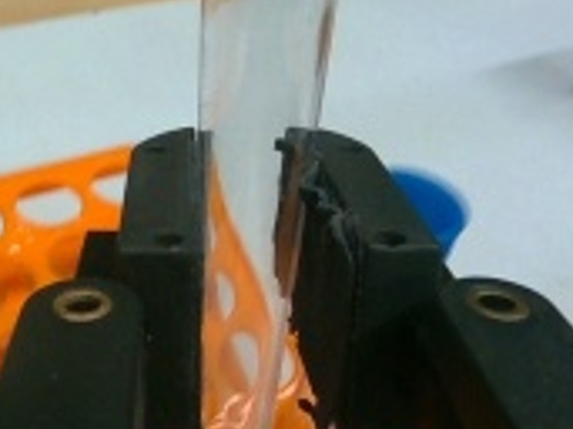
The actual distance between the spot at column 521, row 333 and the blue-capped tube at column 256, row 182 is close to 2.8 centimetres.
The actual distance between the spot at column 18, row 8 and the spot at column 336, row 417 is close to 37.9 centimetres.
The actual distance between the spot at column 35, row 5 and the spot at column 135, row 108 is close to 14.3 centimetres.
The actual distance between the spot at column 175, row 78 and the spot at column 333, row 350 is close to 27.4 centimetres.
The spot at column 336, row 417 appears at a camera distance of 8.5 centimetres.
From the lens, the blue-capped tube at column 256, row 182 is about 7.5 centimetres away.
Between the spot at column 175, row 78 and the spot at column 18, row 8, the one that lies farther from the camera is the spot at column 18, row 8.
